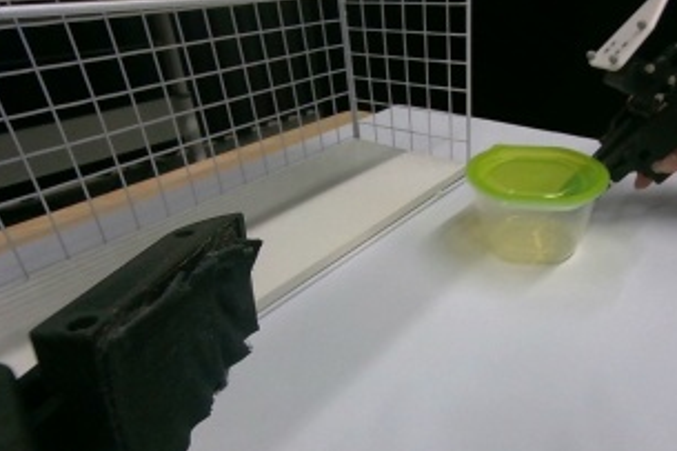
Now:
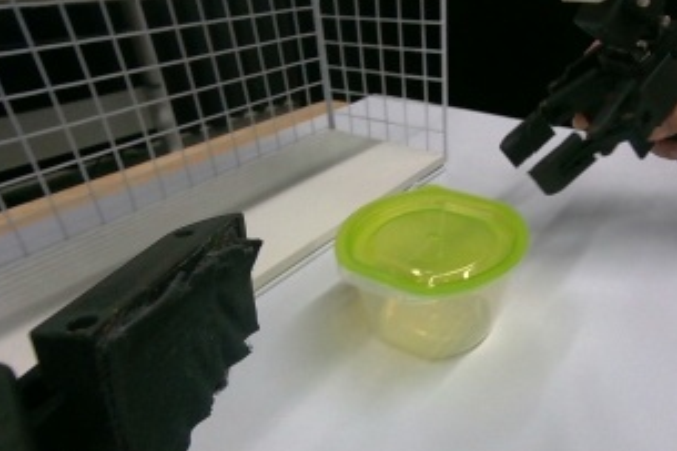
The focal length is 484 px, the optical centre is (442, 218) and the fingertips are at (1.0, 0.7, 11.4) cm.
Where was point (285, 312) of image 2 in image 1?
[307, 318]
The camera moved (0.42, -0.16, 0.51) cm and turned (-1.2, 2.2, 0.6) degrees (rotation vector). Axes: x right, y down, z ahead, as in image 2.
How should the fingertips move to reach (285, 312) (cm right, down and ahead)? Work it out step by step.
Match in image 1: (307, 318)
Lens distortion: small
With the camera's turn undone = (307, 318) rotated by (1.2, -2.2, -0.6) degrees = (288, 310)
Disparity in x = 288 − 285 = 3 px, too small to triangulate
Estimated depth ≈ 30.6 cm
Right of the camera = (x − centre x) × depth / focal length = (285 − 442) × 30.6 / 484 = -9.9 cm
Down from the camera = (y − centre y) × depth / focal length = (312 − 218) × 30.6 / 484 = 5.9 cm
From the fingertips = (right, down, depth) − fingertips = (-9.9, 5.9, 30.6) − (1.0, 0.7, 11.4) = (-10.9, 5.2, 19.2) cm
Between the fingers? no
